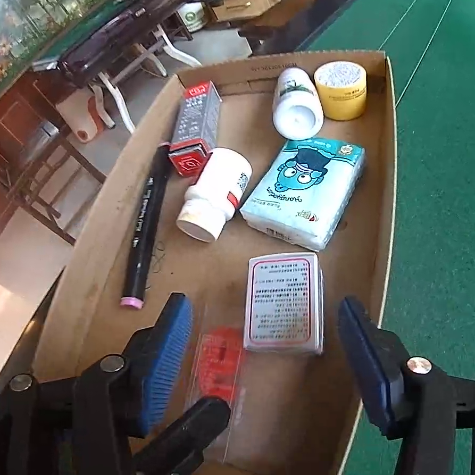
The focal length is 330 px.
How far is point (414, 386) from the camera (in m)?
0.07
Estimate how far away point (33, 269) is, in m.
1.57
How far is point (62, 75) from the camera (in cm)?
115.1
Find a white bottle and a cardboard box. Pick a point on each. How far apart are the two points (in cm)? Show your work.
White bottle: pixel (299, 116), depth ≈ 20.9 cm
Cardboard box: pixel (296, 418), depth ≈ 14.2 cm
Offset across the image ≈ 16.9 cm
Depth offset = 20.9 - 14.2 = 6.7 cm
Total distance = sqrt(offset across the image^2 + depth offset^2) = sqrt(16.9^2 + 6.7^2) = 18.2 cm
